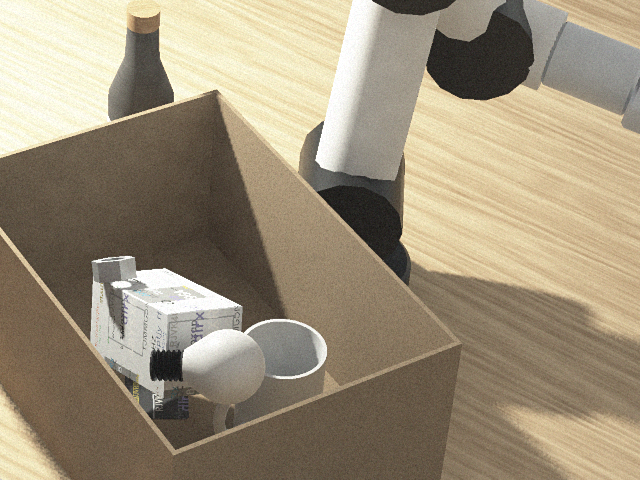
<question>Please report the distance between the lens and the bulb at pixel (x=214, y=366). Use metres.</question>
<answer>~1.7 metres</answer>
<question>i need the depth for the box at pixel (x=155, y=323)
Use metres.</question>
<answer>~1.7 metres</answer>
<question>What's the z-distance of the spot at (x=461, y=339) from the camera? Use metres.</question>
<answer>~1.9 metres</answer>
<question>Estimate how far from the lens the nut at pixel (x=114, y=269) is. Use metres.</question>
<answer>~1.8 metres</answer>
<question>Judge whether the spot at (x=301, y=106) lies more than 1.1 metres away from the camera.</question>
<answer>yes</answer>
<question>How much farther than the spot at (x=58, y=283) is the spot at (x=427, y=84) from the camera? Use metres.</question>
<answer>~0.3 metres</answer>
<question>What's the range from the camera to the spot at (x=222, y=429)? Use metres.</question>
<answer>~1.8 metres</answer>
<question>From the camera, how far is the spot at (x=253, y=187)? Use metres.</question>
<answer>~1.9 metres</answer>
